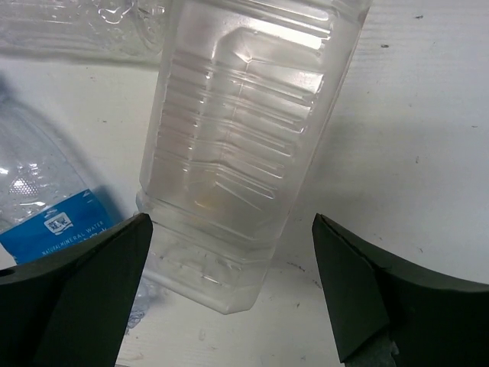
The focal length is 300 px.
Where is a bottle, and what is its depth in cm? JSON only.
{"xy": [254, 69], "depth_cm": 19.0}
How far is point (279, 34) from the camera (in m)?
0.18
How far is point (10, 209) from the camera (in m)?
0.20
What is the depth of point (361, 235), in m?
0.21
